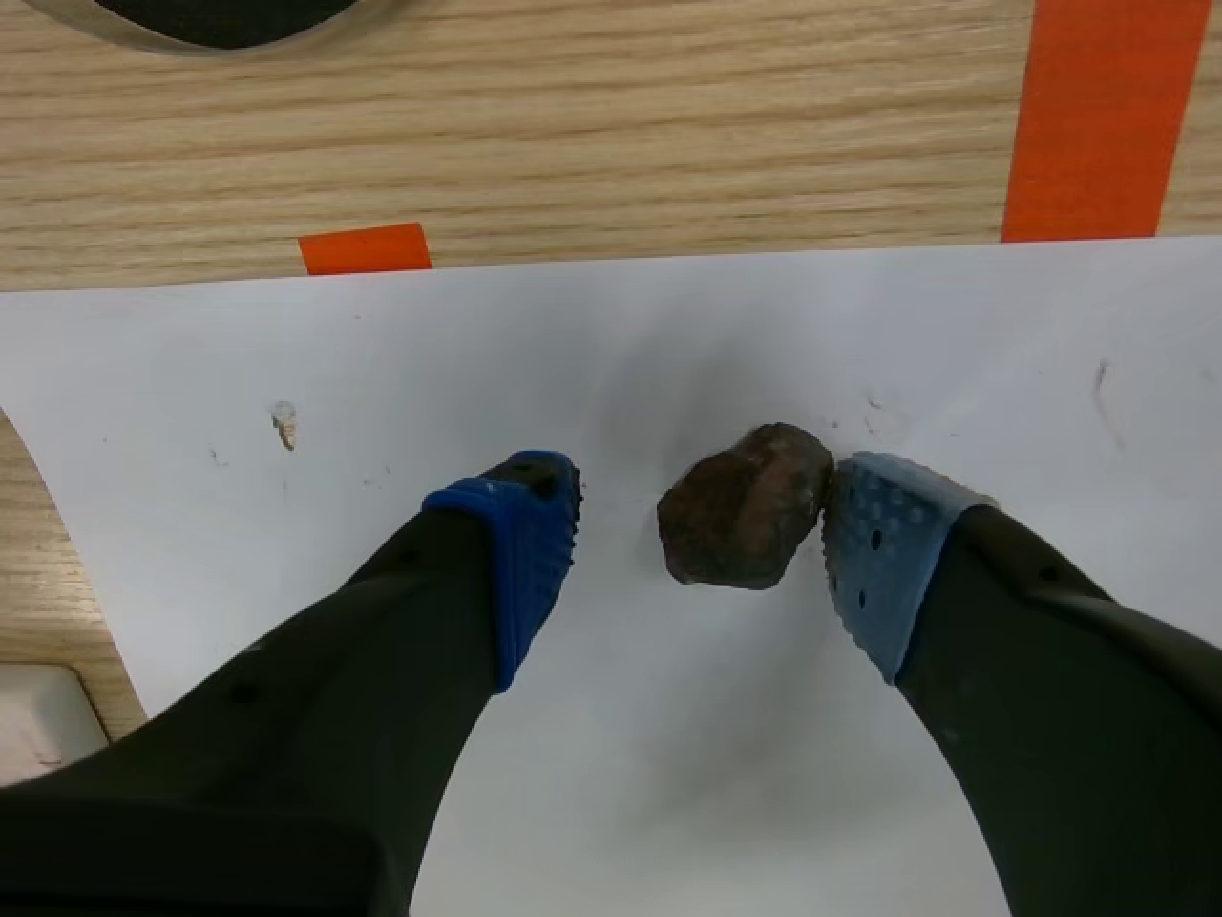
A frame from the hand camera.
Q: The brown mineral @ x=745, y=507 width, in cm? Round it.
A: 2 cm
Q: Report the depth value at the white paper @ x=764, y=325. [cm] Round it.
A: 12 cm
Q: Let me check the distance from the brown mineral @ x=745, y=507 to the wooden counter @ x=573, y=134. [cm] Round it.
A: 6 cm
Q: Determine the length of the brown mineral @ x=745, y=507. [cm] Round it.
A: 3 cm
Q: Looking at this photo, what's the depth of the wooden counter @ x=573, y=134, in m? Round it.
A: 0.11 m
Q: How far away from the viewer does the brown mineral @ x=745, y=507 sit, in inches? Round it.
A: 5 in
